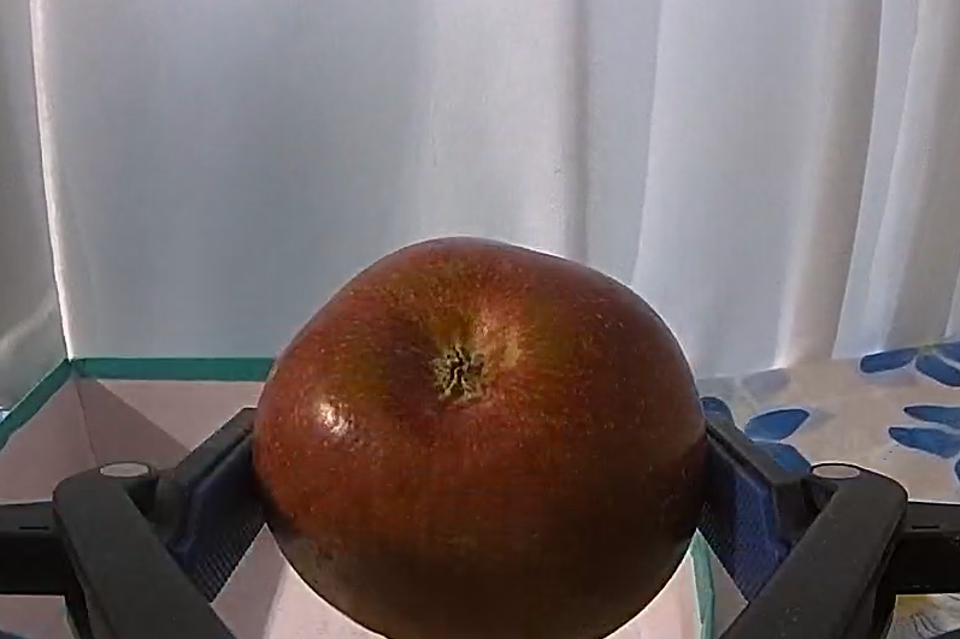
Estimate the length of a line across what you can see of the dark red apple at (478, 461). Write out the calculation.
True size: about 5.5 cm
Edge pixels: (383, 637), (585, 266)
Apparent size = sqrt((585 - 383)^2 + (637 - 266)^2) = 422 px
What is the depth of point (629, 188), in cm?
51.0
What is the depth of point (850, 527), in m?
0.080
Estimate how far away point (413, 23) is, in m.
0.466
